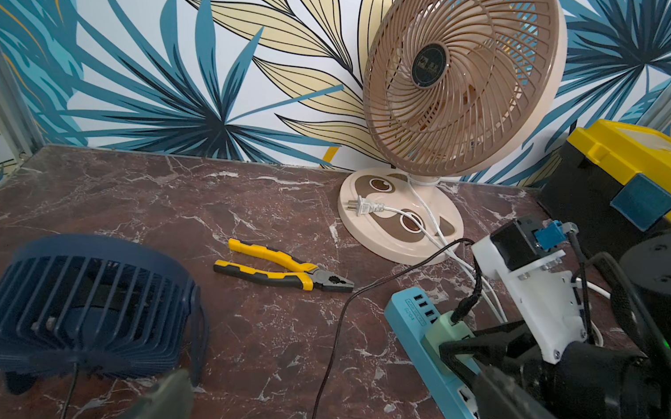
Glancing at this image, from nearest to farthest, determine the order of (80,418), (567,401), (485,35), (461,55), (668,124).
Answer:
(567,401), (80,418), (485,35), (461,55), (668,124)

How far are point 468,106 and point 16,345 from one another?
0.425 metres

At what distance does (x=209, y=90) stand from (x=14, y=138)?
1.054 ft

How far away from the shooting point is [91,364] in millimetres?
218

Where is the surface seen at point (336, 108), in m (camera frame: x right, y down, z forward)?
(0.002, -0.175, 0.551)

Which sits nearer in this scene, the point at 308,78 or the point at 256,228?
the point at 256,228

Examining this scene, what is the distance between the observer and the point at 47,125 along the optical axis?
0.497m

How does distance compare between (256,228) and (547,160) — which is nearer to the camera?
(256,228)

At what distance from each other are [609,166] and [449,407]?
1.557 ft

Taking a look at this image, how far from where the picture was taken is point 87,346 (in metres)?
0.197

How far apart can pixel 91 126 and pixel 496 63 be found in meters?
0.623

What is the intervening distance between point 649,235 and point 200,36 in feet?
2.393

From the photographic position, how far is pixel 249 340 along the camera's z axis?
32.0 centimetres

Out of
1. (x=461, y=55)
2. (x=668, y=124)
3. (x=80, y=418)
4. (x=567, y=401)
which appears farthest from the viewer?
(x=668, y=124)

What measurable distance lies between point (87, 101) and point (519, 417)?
648mm

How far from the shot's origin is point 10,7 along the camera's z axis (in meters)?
0.399

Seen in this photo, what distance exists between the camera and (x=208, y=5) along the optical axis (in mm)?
431

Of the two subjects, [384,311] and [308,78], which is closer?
[384,311]

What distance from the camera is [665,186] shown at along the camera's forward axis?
0.437 m

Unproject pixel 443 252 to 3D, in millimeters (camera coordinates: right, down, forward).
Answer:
(164, 62, 454)

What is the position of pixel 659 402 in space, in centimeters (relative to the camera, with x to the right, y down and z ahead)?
(17.4, 9.7, 16.0)

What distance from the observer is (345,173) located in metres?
0.591

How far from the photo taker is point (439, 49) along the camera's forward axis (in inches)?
13.48
